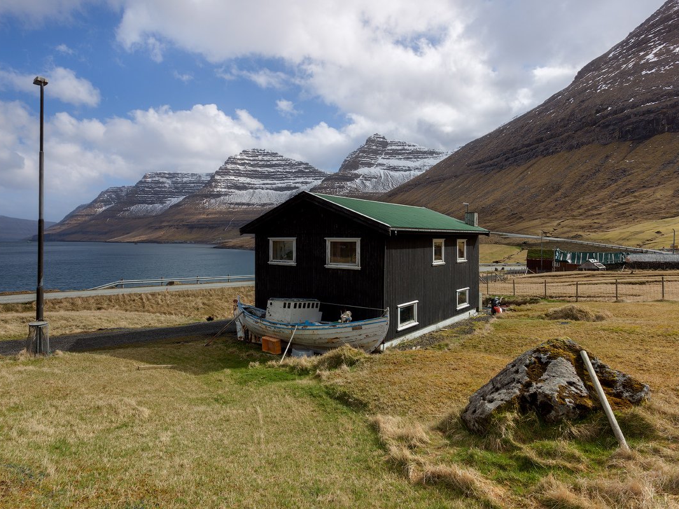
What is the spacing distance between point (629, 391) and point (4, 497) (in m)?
10.9

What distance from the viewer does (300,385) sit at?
12.4 m

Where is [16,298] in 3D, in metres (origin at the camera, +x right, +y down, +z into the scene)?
(-27.78, 3.83, 33.45)

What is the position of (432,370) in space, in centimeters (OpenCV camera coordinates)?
(293, 368, 1281)

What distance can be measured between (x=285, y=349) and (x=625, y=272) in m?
53.9

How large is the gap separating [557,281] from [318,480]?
153ft

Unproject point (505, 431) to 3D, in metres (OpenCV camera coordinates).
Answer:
(3.06, 3.26, 7.52)

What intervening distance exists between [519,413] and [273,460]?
189 inches

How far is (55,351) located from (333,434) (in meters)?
14.8

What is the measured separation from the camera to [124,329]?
24.3m

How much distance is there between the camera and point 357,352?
15153mm

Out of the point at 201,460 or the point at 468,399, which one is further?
the point at 468,399

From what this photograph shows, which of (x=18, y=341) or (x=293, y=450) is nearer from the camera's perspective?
(x=293, y=450)

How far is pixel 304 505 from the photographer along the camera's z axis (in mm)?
6021

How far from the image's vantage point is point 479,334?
18879 millimetres

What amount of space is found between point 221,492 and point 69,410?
19.0ft

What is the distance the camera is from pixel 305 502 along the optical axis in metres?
6.11

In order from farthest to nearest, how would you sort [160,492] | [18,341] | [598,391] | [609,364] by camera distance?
[18,341]
[609,364]
[598,391]
[160,492]

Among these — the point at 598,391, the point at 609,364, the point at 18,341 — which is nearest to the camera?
the point at 598,391

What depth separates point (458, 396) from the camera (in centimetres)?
1046

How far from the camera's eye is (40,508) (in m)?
5.61

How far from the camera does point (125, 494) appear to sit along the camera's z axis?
6.13 metres

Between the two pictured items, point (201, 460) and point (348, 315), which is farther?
point (348, 315)
